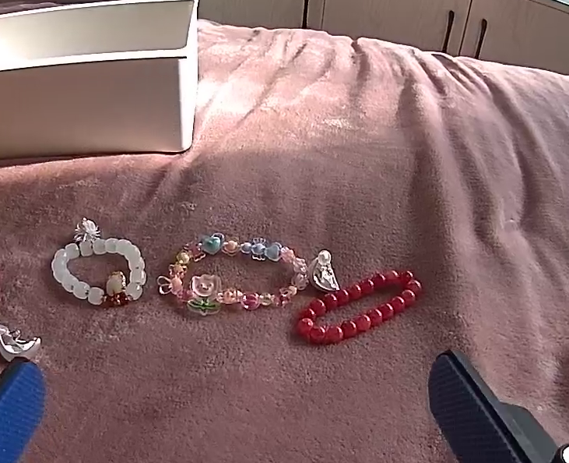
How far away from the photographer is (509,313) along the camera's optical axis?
0.28 meters

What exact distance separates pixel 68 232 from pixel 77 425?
0.17 meters

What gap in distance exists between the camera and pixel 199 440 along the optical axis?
0.20 meters

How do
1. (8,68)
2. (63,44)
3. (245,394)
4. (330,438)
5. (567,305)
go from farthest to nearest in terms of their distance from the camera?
(63,44)
(8,68)
(567,305)
(245,394)
(330,438)

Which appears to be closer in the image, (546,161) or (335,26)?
(546,161)

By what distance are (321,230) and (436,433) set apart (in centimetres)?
16.9

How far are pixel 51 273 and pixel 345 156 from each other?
0.26m

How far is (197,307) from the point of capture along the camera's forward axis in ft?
0.92

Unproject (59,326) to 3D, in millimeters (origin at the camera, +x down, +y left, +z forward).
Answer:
(58, 134, 261)

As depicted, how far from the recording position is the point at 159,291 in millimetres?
289

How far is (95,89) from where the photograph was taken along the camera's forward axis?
1.178 feet

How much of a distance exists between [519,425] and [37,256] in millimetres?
313

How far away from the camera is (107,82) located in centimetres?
35.7

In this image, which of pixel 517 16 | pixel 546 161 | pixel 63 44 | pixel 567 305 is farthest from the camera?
pixel 517 16

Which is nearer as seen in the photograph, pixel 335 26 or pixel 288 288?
pixel 288 288

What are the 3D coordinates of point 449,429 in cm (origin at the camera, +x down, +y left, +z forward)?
(4.6, -3.9, 10.0)

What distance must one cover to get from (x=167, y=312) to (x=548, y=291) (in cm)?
26.4

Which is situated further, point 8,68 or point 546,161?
point 546,161

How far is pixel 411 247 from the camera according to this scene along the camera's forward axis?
33.5cm

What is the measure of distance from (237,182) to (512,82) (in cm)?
42.8

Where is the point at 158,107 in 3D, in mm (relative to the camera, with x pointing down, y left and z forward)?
(-104, 105, 384)

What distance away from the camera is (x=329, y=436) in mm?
212

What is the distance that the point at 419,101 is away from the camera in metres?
0.48
